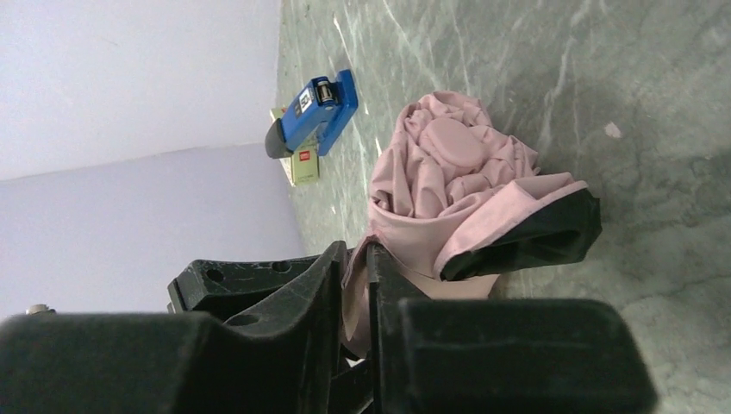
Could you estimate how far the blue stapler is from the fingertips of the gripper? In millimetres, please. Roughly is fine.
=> Approx. 174mm
